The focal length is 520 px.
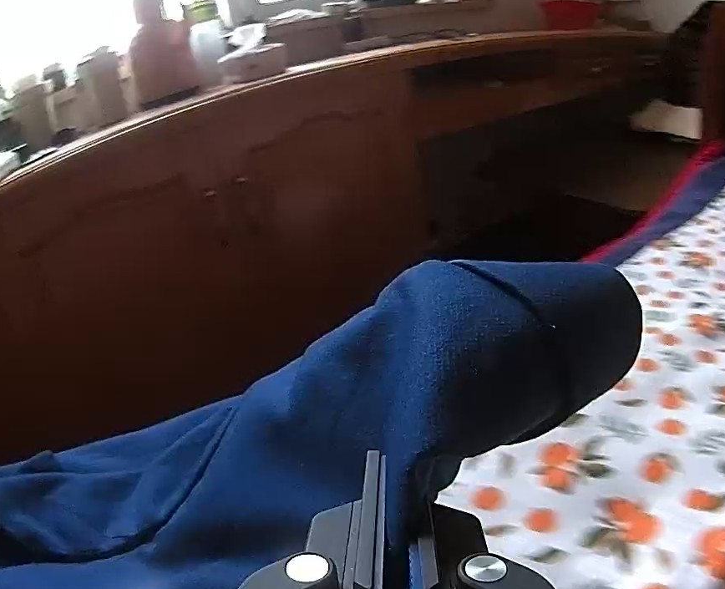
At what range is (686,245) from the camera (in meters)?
0.595

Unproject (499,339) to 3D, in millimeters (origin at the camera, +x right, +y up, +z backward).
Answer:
(32, -10, -116)

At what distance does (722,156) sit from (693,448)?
77.3 centimetres

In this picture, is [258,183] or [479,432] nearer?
[479,432]

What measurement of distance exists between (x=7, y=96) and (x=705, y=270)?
1237mm

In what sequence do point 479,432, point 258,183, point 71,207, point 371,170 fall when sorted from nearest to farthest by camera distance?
1. point 479,432
2. point 71,207
3. point 258,183
4. point 371,170

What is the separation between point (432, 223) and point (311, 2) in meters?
0.751

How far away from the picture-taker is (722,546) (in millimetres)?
227

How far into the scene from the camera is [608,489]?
30.6 centimetres

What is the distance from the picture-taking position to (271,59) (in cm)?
85.1

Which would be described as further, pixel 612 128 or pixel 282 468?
pixel 612 128

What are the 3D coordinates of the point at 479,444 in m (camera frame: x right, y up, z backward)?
(0.027, -0.035, -0.114)

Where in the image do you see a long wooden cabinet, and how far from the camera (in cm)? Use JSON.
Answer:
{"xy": [196, 205], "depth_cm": 77.4}

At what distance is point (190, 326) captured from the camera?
2.708 feet

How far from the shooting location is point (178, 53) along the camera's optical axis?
2.987ft

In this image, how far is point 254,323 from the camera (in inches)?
35.26

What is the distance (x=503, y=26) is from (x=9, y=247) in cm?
157.9

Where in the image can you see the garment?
(196,489)

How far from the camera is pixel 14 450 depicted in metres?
0.684
